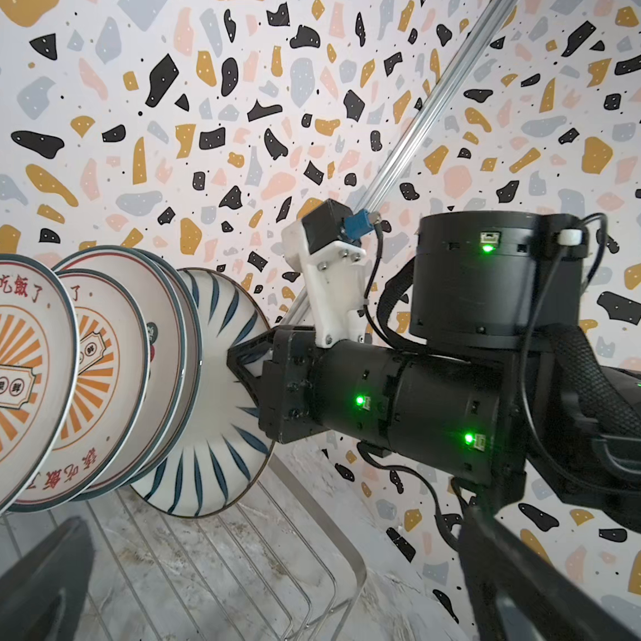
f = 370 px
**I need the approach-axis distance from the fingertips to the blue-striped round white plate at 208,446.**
About 18.0 cm.

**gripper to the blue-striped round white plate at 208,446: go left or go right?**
Left.

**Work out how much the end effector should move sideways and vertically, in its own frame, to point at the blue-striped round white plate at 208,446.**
5.2 cm left, then 14.1 cm down.

